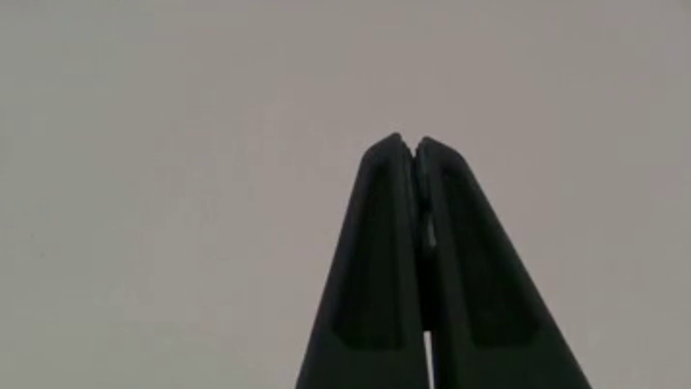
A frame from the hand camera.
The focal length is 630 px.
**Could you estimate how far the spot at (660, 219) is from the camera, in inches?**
Roughly 15 inches.

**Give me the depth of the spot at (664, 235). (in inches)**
Roughly 15 inches.

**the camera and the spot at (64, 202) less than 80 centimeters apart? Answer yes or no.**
Yes.

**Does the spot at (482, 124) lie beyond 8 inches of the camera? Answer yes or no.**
Yes.

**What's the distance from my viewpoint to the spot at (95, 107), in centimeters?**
Roughly 48 centimeters.

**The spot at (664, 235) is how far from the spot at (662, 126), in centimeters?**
Roughly 10 centimeters.

